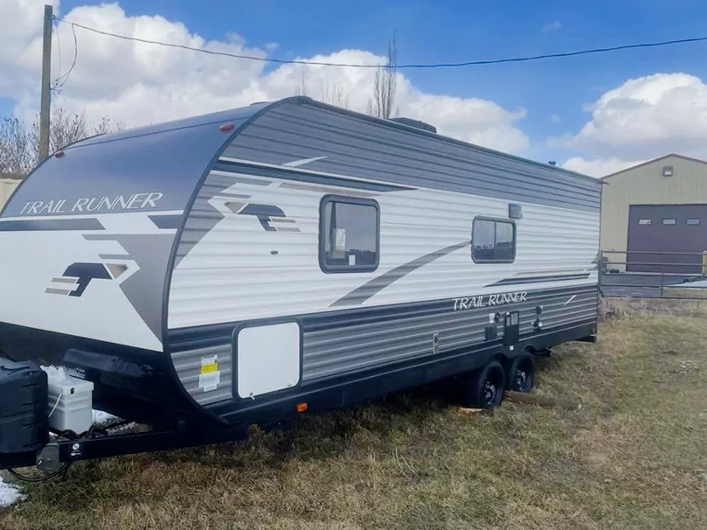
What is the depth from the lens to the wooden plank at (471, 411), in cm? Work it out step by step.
Edges: (458, 409), (485, 412)
True size across the line of sight ~ 29.3 cm
Size in the image = sqrt((485 - 458)**2 + (412 - 409)**2) = 27 px
Focal length ~ 650 px
Depth = focal length * true size / size in the image = 650 * 29.3 / 27 = 705.4 cm
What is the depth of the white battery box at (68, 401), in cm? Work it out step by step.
Edges: (70, 376), (70, 433)
True size across the line of sight ~ 34.9 cm
Size in the image = 433 - 376 = 57 px
Depth = focal length * true size / size in the image = 650 * 34.9 / 57 = 398.0 cm
